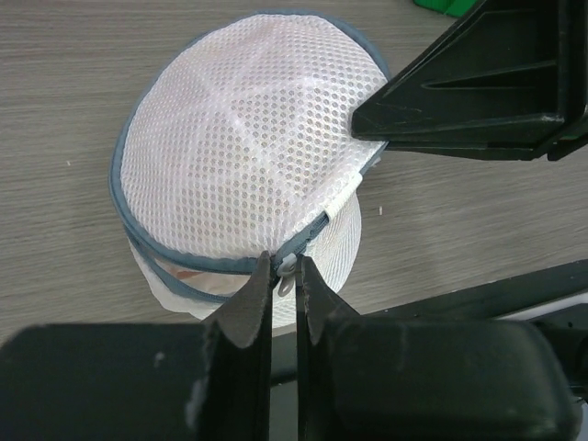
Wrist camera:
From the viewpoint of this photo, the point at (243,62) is 0.18 metres away.
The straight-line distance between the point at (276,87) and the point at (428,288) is 0.28 metres.
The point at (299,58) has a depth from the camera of 0.17 metres.
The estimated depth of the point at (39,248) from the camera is 0.28 metres.
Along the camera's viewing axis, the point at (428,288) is 0.37 metres out.
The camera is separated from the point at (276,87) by 0.17 metres.
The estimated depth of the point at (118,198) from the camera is 0.18 metres.
